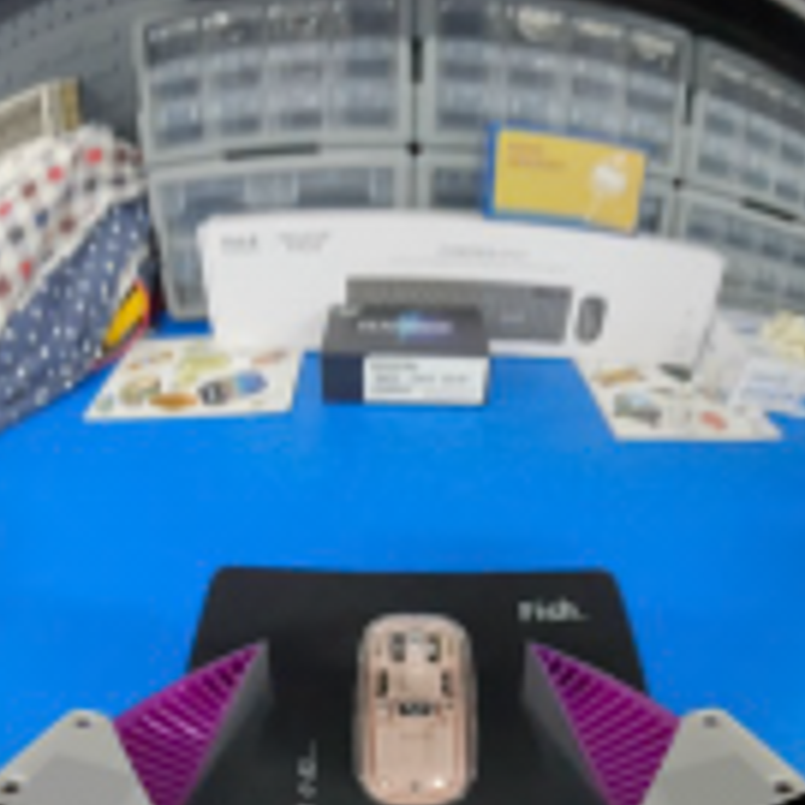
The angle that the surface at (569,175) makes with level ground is 89°.
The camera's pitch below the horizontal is 35°.
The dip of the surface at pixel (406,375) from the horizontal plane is 88°.
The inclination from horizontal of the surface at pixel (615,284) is 89°.
